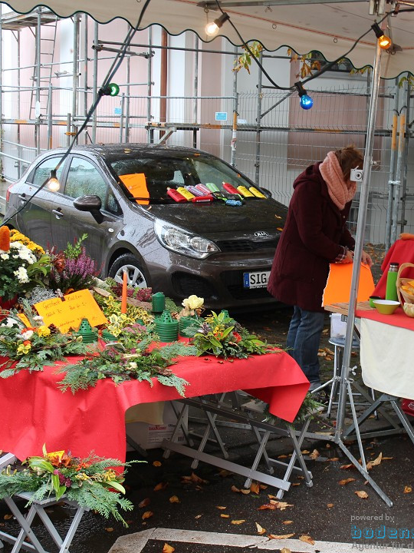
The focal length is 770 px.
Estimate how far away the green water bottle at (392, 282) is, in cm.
504.3
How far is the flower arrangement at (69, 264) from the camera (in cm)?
449.6
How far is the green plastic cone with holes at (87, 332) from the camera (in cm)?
389.5
